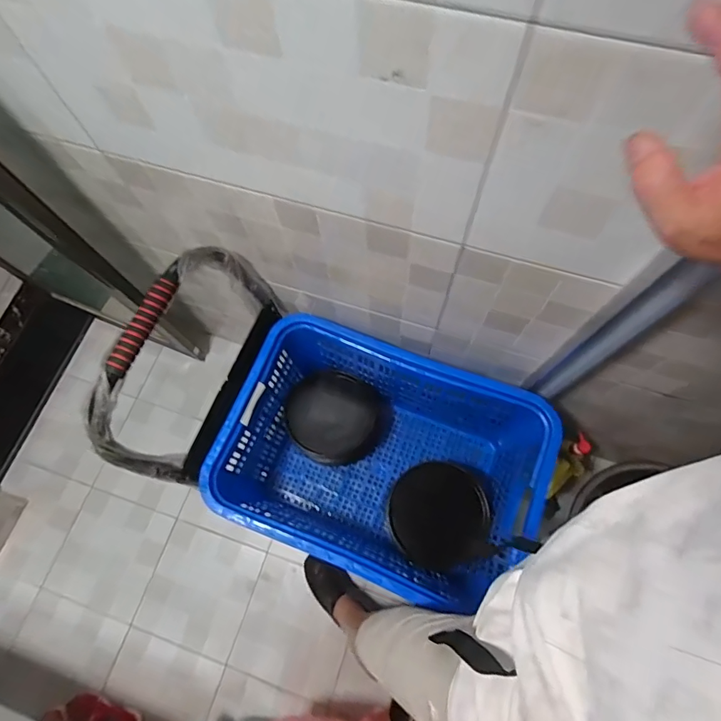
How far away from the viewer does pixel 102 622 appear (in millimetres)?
1223

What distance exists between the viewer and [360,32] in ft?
1.274

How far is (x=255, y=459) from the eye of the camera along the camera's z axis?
3.728ft

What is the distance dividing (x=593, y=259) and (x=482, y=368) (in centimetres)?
44.3

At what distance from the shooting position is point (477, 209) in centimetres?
53.8

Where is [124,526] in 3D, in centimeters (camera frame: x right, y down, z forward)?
(-69.6, 48.9, 129.6)

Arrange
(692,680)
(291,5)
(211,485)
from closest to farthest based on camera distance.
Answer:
(692,680), (291,5), (211,485)

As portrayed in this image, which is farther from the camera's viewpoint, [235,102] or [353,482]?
[353,482]

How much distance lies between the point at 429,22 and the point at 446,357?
69.1 cm

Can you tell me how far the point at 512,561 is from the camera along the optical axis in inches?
41.65

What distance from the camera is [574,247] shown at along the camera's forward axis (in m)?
0.550

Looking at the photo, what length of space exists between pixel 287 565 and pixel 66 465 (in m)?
0.766

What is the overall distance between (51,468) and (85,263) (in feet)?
2.654

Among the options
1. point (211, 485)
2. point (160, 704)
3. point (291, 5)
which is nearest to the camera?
point (291, 5)

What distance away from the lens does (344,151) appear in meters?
0.528

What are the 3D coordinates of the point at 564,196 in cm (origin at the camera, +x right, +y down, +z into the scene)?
(22.8, -18.4, 49.0)

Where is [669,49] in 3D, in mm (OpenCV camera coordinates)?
(232, -234, 329)

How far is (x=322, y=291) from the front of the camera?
891 mm

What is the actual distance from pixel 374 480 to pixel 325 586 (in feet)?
1.007

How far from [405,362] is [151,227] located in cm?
59.0

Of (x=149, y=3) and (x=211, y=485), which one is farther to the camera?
(x=211, y=485)

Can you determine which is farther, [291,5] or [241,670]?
[241,670]

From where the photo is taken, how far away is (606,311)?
669 millimetres
